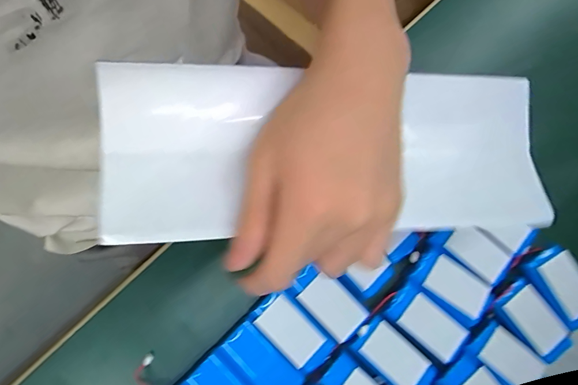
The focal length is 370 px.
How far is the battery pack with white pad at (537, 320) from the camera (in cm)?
30.2
